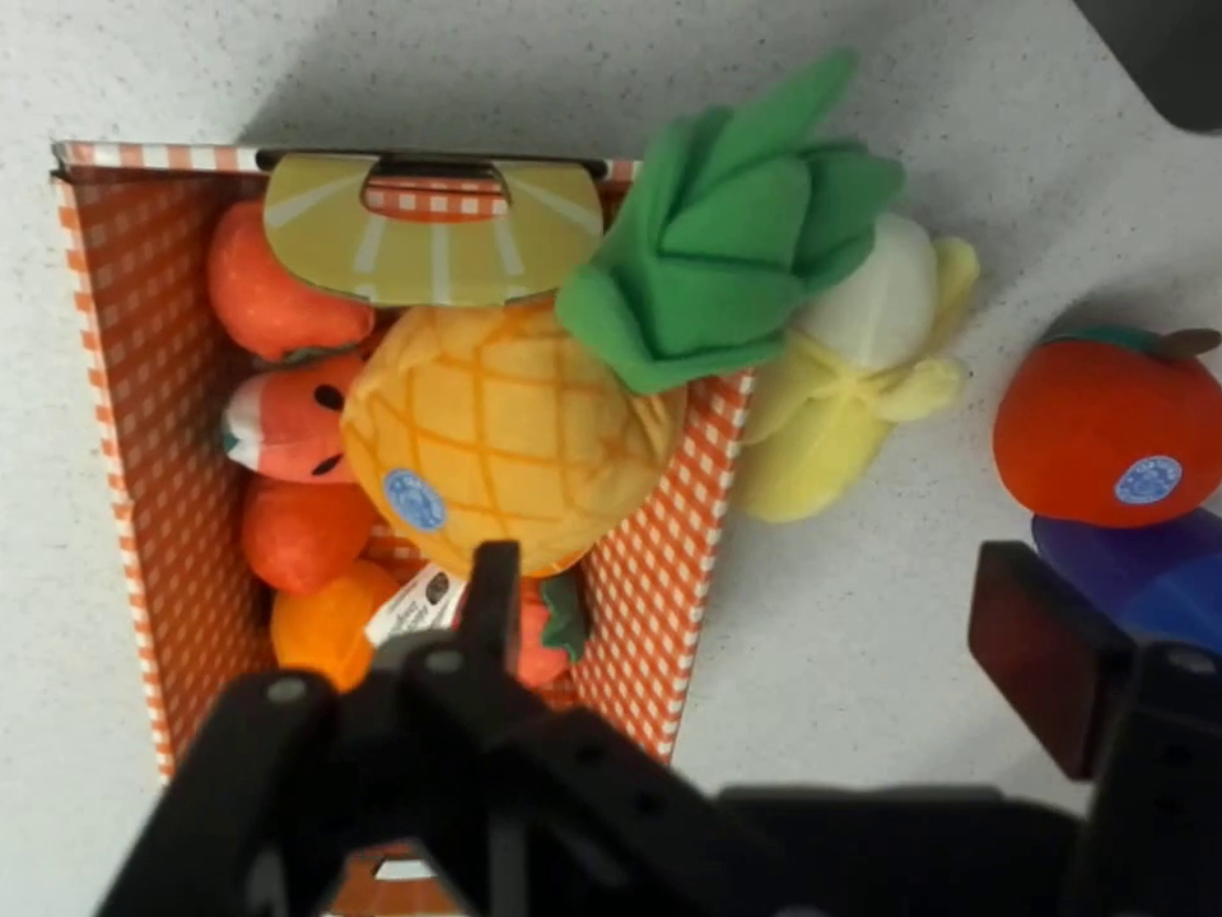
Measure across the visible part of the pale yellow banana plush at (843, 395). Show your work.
Actual span ≈ 12.3 cm
Opposite edges: (746, 511), (970, 247)
Span in the image = sqrt((970 - 746)^2 + (511 - 247)^2) = 346 px
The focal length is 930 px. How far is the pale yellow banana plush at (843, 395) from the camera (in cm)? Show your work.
Distance from the camera = focal length * actual span / span in the image = 930 * 12.3 / 346 = 33.1 cm
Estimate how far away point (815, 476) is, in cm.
33.8
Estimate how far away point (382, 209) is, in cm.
22.3
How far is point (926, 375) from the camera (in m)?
0.304
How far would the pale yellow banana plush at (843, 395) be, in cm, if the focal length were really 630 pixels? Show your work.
Distance from the camera = focal length * actual span / span in the image = 630 * 12.3 / 346 = 22.4 cm
